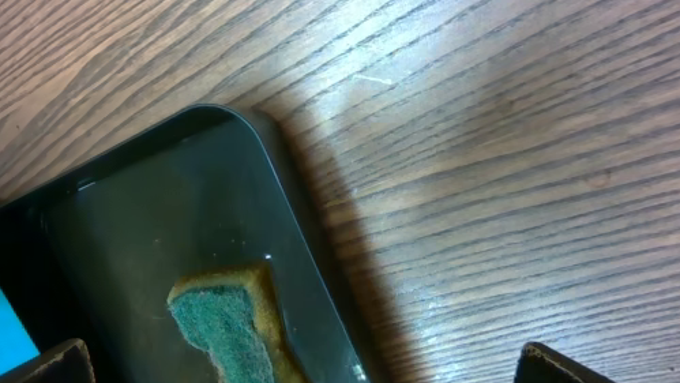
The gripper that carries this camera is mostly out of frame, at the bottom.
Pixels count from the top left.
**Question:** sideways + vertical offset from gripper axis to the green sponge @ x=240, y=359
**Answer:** 0.032m to the left and 0.097m down

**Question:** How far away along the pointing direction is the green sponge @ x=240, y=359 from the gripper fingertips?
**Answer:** 0.102m

